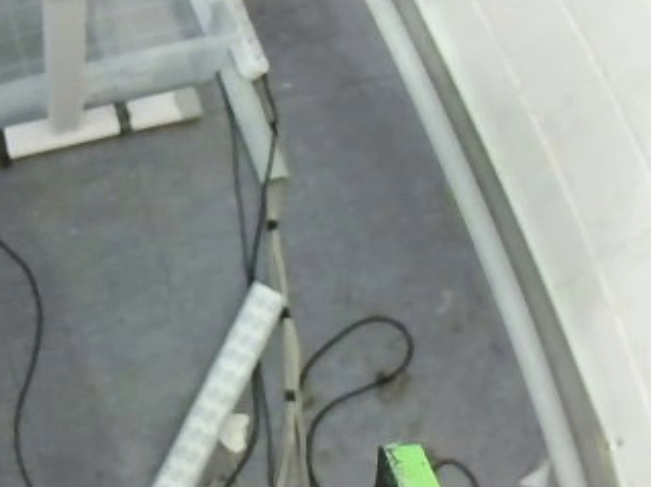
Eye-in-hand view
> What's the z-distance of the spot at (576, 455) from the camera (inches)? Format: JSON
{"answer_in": 54.1}
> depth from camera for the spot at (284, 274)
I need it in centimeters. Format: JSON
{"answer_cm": 133.3}
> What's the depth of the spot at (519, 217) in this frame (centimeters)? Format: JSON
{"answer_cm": 144.5}
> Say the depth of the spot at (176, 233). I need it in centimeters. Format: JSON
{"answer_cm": 129.4}
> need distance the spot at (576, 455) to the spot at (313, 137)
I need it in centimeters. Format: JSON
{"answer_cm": 81.1}
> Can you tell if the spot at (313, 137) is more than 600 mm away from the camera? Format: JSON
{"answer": true}
